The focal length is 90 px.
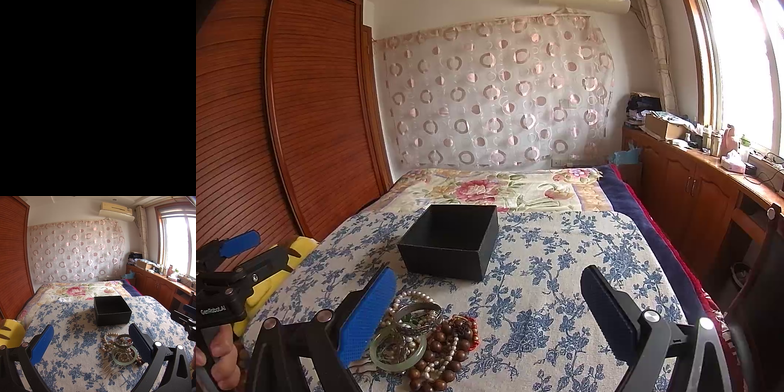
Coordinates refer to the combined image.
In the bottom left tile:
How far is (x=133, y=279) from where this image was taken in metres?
1.97

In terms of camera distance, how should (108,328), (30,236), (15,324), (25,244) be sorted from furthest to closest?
(30,236)
(25,244)
(15,324)
(108,328)

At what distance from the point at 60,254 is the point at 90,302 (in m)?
1.85

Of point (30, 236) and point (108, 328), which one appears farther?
point (30, 236)

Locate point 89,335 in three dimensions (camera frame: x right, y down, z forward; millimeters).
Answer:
(-27, 137, 288)

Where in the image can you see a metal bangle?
(123, 341)

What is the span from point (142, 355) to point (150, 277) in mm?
1792

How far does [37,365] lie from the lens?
0.15 m

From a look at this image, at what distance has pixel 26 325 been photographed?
540 mm

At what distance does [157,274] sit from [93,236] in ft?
5.15

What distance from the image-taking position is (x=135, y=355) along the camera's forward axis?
0.655ft

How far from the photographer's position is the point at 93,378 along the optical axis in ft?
0.51

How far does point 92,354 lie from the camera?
0.731 feet

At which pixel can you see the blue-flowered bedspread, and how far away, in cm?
[67, 347], 23.7 cm

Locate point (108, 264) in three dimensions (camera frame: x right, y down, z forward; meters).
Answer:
(0.258, -0.724, 2.183)

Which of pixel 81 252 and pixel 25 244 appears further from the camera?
pixel 81 252

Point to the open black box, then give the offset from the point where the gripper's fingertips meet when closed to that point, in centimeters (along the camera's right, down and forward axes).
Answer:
(111, 310), offset (7.2, 3.4, 28.2)

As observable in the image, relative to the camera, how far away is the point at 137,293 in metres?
1.23

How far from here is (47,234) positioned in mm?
1547

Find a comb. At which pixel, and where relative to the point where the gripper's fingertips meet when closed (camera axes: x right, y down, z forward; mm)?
(111, 368), offset (47, 148, 53)

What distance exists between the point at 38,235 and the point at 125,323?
2.36 meters
